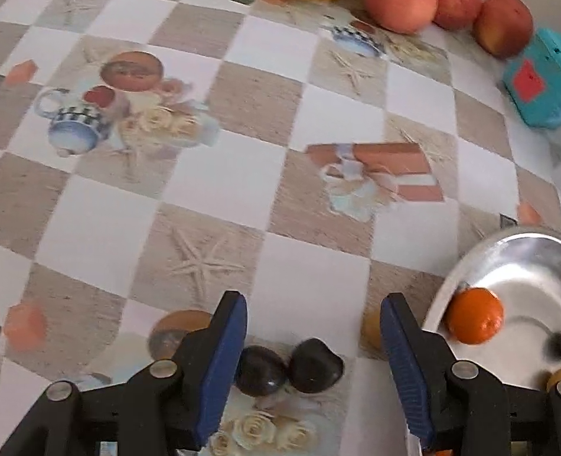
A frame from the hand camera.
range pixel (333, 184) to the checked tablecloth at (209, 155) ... 8 centimeters.
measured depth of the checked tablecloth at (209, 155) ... 23 centimeters.
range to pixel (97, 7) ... 26 centimeters.
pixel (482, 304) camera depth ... 19 centimeters.
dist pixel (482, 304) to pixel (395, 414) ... 8 centimeters.
